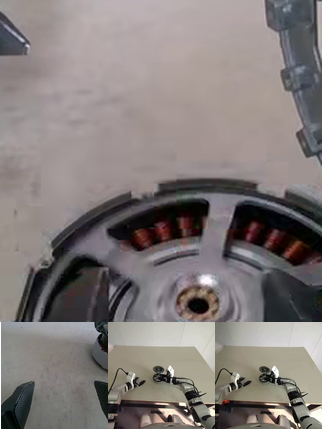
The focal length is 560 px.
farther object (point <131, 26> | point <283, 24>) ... Point <131, 26>
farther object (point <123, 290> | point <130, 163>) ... Point <130, 163>
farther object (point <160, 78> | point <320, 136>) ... Point <160, 78>
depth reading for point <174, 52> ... 26 centimetres
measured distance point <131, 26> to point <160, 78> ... 5 centimetres
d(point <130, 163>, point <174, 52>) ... 8 centimetres
